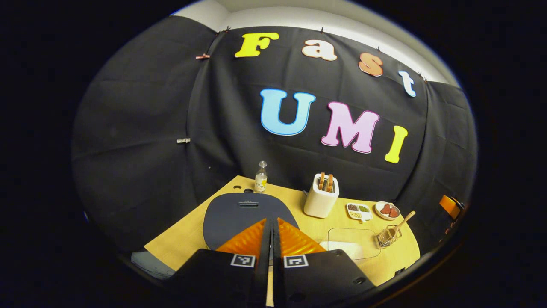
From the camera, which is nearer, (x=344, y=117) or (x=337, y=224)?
(x=337, y=224)

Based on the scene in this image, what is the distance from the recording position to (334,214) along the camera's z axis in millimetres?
590

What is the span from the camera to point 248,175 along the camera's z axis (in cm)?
92.1

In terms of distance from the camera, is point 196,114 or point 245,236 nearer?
point 245,236

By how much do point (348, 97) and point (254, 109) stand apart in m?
0.60

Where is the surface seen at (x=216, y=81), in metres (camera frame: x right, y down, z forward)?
(-0.405, -0.606, 0.773)

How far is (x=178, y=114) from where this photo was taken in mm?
722

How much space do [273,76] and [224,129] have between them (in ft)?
1.70

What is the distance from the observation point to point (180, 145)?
0.81 meters

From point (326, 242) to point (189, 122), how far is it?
1.13 metres

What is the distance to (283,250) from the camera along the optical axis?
0.260 feet

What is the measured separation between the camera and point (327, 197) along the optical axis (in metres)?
0.52

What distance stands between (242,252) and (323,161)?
2.646 ft

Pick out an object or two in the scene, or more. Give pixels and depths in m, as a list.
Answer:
- pale wooden table [295, 196]: 0.735 m

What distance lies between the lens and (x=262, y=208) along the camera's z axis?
340 mm

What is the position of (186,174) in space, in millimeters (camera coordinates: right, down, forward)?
(-664, 162, 886)

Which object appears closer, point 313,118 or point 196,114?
point 313,118

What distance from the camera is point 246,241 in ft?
0.31
